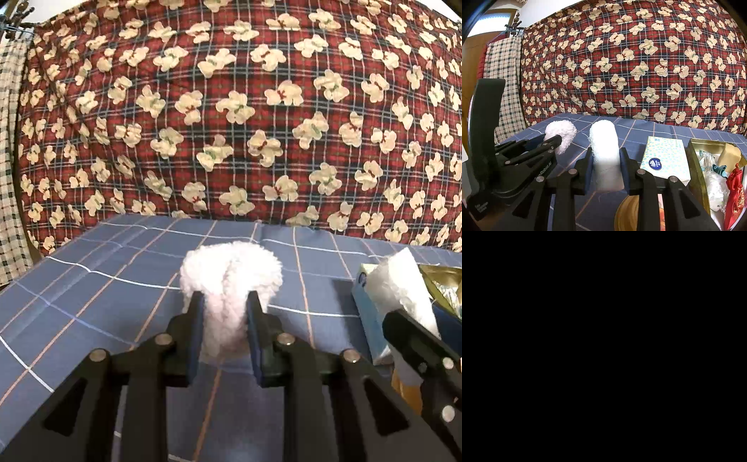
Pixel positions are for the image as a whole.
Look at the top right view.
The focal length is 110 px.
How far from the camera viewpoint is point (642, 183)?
65 millimetres

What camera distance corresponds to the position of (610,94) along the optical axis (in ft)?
1.582

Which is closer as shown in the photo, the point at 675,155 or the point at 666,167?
the point at 666,167

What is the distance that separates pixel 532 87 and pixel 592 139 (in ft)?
2.834

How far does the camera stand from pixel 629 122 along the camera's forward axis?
1.528 ft

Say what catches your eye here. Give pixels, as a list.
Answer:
- red pouch [734, 191]

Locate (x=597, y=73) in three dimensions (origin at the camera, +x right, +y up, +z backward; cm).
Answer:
(-3.7, 22.3, -45.9)

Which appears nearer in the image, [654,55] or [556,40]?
[654,55]

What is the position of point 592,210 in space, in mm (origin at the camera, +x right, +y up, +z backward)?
(-22, -142, -132)

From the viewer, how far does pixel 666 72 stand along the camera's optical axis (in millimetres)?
358

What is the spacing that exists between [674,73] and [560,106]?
2.176 ft

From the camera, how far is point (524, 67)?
0.656 metres

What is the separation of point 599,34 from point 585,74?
0.729 ft

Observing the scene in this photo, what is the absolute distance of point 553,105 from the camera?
693 millimetres

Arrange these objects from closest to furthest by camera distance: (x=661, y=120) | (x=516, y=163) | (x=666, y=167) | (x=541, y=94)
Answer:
(x=516, y=163), (x=666, y=167), (x=661, y=120), (x=541, y=94)

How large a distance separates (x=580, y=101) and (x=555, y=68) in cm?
26.0

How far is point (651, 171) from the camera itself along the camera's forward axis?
14.7 cm

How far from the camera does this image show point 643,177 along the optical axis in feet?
0.227
